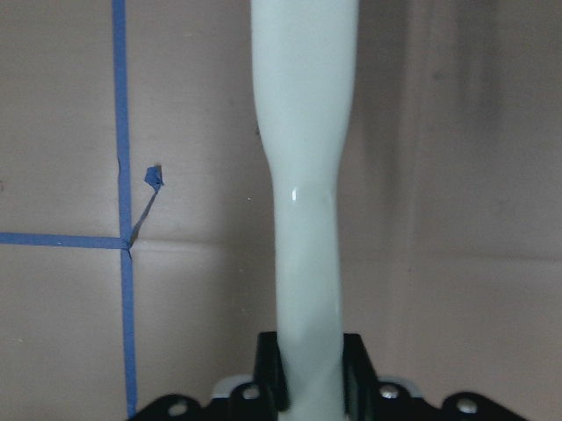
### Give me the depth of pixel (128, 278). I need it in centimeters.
About 34.9 cm

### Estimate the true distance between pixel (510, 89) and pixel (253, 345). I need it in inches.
About 11.8 in

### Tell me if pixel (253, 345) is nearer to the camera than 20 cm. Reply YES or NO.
NO

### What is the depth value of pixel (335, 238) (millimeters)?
About 153 mm

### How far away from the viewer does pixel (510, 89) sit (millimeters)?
About 319 mm

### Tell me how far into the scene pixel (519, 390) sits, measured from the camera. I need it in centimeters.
About 36.8 cm

